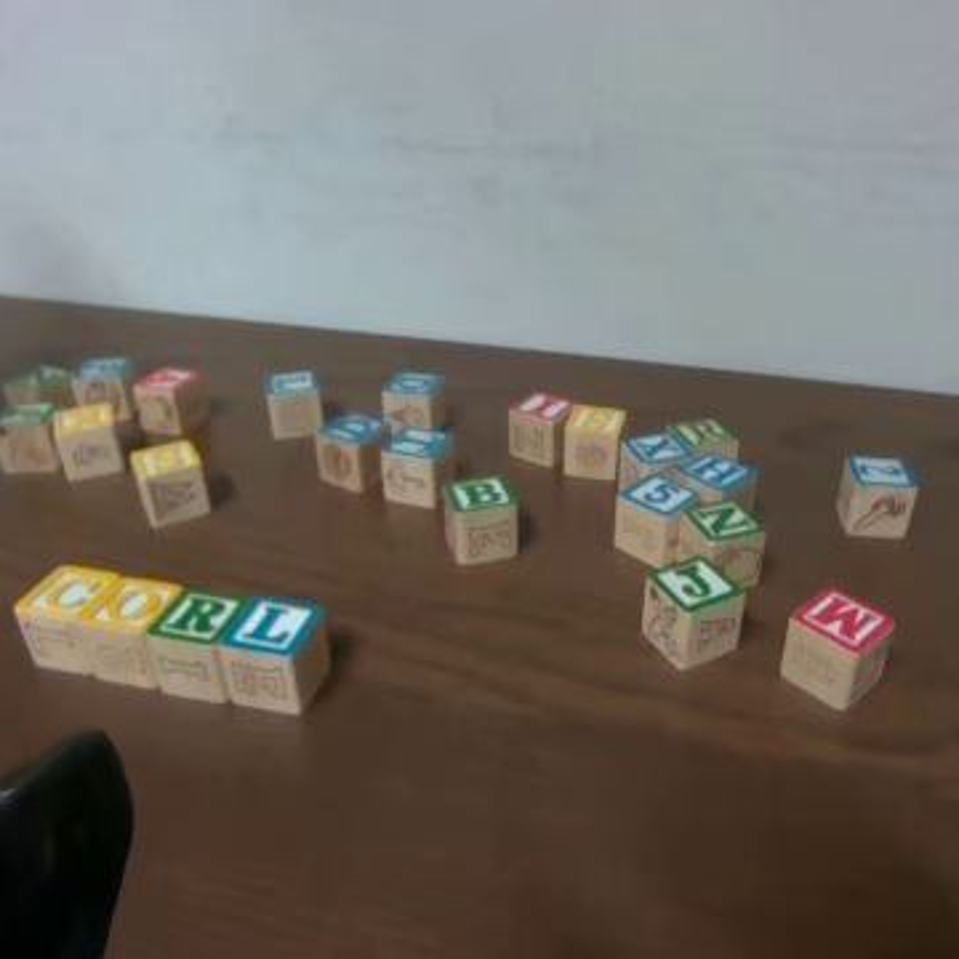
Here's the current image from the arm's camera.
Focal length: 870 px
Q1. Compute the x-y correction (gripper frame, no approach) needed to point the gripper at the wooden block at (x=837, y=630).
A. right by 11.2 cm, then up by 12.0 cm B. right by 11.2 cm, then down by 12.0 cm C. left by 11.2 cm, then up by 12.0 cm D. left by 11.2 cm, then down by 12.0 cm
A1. B

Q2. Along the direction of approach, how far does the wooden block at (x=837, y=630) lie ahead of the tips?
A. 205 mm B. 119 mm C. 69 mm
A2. A

